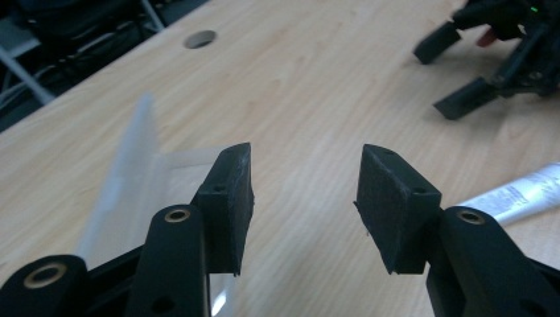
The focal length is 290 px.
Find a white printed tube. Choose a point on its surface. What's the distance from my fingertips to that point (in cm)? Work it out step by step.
Where the fingertips would meet: at (304, 177), depth ≈ 11.4 cm
White printed tube: at (527, 196), depth ≈ 17.7 cm
Ahead = object depth - fingertip depth = 17.7 - 11.4 = 6.3 cm
Right of the fingertips ≈ 14.4 cm
Down from the fingertips ≈ 1.6 cm
Straight-line distance = √(ahead² + right² + down²) = √(6.3² + 14.4² + 1.6²) = 15.8 cm
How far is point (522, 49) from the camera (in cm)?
20.3
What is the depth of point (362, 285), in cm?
18.0
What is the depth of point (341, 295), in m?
0.179
